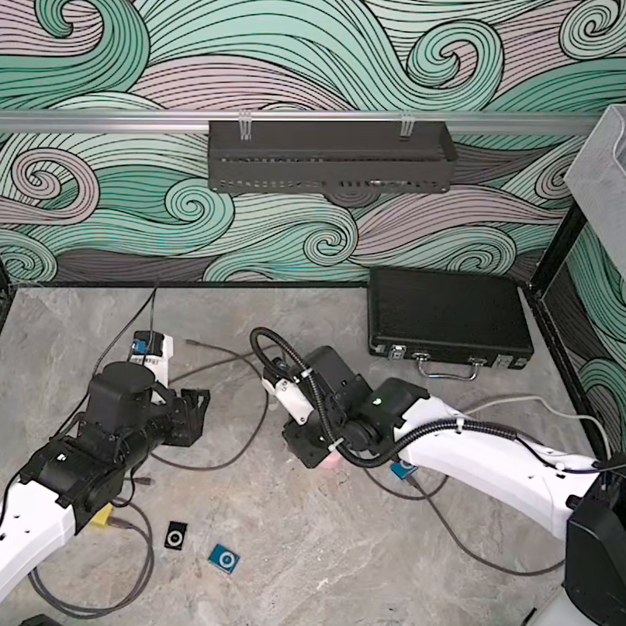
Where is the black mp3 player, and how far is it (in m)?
(177, 530), 0.877 m
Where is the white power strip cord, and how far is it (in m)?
(570, 416), 1.026 m
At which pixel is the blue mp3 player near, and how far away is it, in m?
(226, 560), 0.849 m
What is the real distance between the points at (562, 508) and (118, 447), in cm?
41.3
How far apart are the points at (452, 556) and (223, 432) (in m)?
0.420
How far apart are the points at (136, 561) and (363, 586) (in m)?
0.343
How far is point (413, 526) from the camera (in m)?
0.892
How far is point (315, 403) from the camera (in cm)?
67.9
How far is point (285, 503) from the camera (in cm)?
92.2
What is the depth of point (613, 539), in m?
0.435
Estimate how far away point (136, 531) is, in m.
0.887
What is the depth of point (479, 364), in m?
1.065
